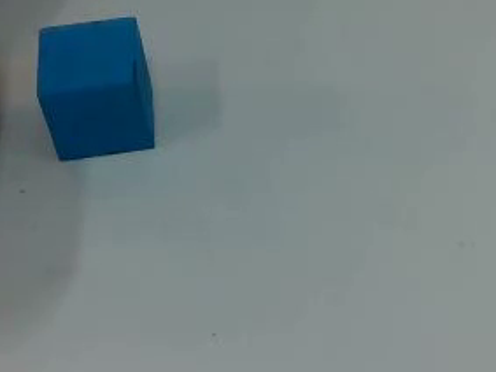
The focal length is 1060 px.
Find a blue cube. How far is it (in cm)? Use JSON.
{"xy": [92, 74], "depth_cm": 52.4}
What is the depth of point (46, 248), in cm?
52.0
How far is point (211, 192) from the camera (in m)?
0.54
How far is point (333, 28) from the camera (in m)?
0.61
